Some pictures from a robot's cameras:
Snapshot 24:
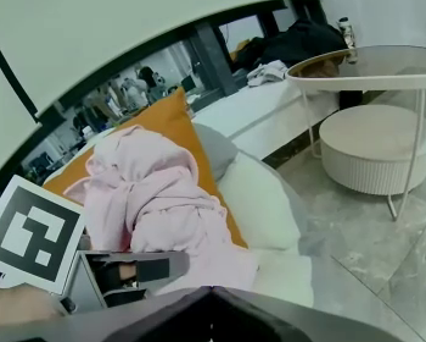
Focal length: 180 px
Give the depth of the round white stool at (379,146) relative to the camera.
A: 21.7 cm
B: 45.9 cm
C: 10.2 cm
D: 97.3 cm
B
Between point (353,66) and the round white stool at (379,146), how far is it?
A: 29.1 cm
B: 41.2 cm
B
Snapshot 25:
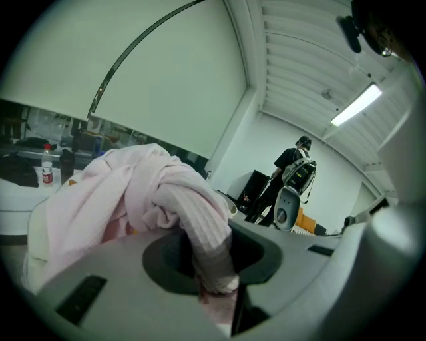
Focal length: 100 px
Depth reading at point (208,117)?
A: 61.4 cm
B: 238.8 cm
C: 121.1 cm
C
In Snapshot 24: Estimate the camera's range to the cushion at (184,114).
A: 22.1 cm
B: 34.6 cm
B
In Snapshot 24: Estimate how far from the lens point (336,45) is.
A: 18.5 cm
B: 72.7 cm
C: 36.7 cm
B
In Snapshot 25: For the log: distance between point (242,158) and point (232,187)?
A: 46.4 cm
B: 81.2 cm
B
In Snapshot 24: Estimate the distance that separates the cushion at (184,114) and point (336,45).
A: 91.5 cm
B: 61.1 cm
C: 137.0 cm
A
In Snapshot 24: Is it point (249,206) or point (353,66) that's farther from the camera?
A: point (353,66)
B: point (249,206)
A
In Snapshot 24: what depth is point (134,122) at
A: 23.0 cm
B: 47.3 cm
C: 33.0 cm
C
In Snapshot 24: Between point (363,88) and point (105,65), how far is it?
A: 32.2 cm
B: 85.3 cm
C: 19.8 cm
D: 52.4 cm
B
